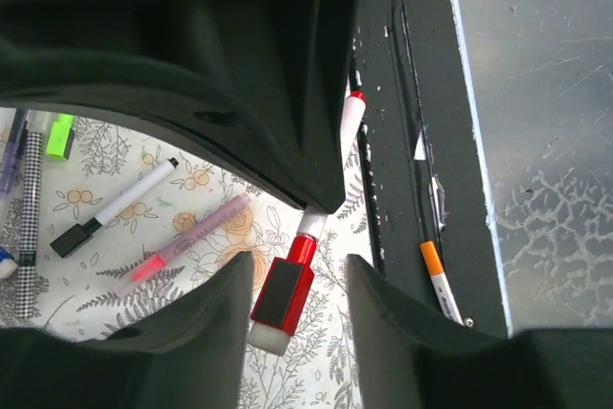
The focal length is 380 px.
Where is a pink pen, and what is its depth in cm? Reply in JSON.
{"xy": [154, 263], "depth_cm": 27.3}
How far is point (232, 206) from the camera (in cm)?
29.4
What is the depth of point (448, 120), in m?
0.368
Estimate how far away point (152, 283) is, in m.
0.280
